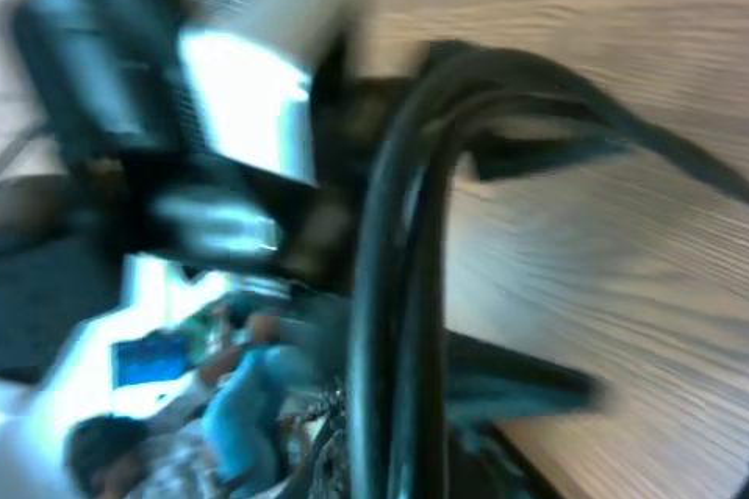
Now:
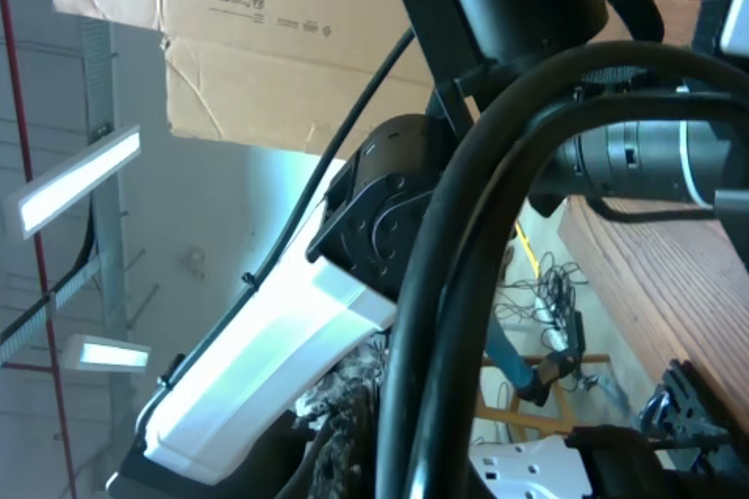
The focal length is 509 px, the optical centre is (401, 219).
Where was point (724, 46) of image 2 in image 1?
moved
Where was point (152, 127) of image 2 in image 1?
out of view
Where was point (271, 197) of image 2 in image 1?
hidden
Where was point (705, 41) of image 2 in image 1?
moved
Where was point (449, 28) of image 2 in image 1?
moved
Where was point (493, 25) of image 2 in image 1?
moved
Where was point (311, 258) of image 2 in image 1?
moved
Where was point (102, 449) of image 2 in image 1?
out of view
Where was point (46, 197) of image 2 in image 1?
out of view
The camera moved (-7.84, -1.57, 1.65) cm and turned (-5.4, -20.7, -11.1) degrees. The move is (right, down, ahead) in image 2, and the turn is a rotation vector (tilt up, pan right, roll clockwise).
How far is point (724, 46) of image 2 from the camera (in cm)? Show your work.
Match in image 1: it moved, so can't triangulate
Estimated depth: about 11.7 cm
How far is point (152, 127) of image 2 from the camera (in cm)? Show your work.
Match in image 1: out of view, so can't triangulate
Estimated depth: about 395.0 cm
